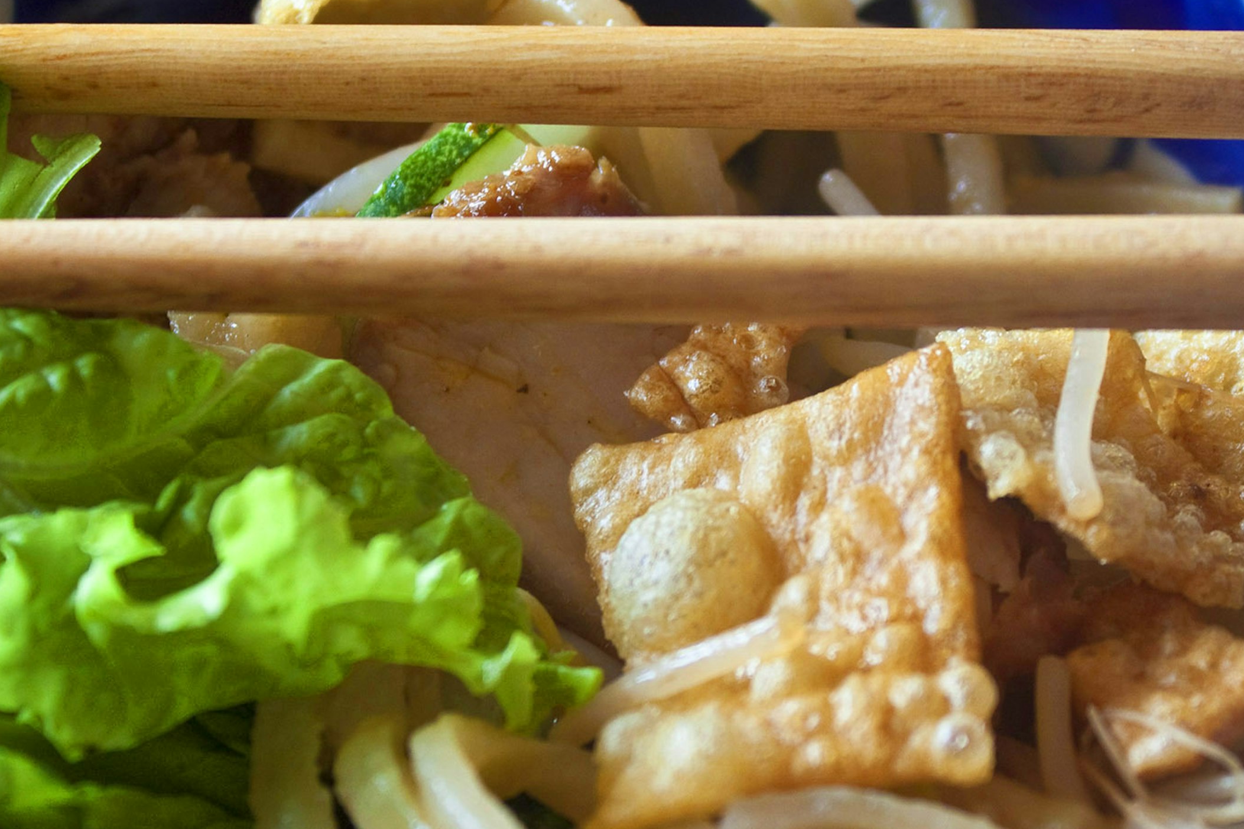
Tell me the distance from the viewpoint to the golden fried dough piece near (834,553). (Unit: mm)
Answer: The depth is 188 millimetres.
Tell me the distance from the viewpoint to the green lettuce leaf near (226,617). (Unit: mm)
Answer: The camera is 174 millimetres from the green lettuce leaf near (226,617).
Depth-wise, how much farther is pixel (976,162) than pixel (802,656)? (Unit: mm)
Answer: Pixel (976,162) is farther by 67 millimetres.
